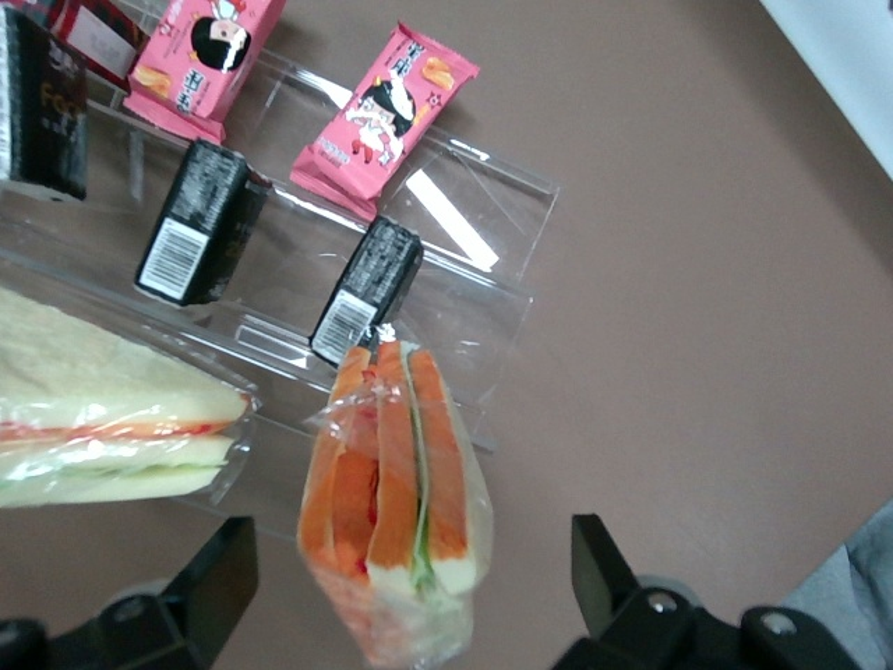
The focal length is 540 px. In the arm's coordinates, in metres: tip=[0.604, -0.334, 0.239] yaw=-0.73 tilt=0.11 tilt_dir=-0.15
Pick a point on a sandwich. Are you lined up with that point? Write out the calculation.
Sandwich: at (398, 518)
Spot straight below the gripper: (418, 520)
Error right in the image ≈ -0.006 m
Error up in the image ≈ 0.000 m
Image right, in the arm's axes = (cos(yaw), sin(yaw)) = (cos(-0.73), sin(-0.73)) = (0.745, -0.667)
Image up, in the arm's axes = (-sin(yaw), cos(yaw)) = (0.667, 0.745)
Move = error right × image right + error up × image up = -0.006 × (0.745, -0.667) + 0.000 × (0.667, 0.745) = (-0.004, 0.004) m
New position = tip + move = (0.604, -0.334) + (-0.004, 0.004) = (0.600, -0.330) m
Distance to move = √((-0.004)² + 0.004²) = 0.006 m
Lined up (within 0.02 m)? 0.006 < 0.02, so yes
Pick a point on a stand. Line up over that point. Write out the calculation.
Stand: at (482, 285)
Spot straight below the gripper: (418, 520)
Error right in the image ≈ 0.054 m
Error up in the image ≈ 0.073 m
Image right, in the arm's axes = (cos(yaw), sin(yaw)) = (cos(-0.73), sin(-0.73)) = (0.745, -0.667)
Image up, in the arm's axes = (-sin(yaw), cos(yaw)) = (0.667, 0.745)
Move = error right × image right + error up × image up = 0.054 × (0.745, -0.667) + 0.073 × (0.667, 0.745) = (0.089, 0.018) m
New position = tip + move = (0.604, -0.334) + (0.089, 0.018) = (0.693, -0.316) m
Distance to move = √(0.089² + 0.018²) = 0.091 m
Already lined up (within 0.02 m)? 0.091 ≥ 0.02, so no
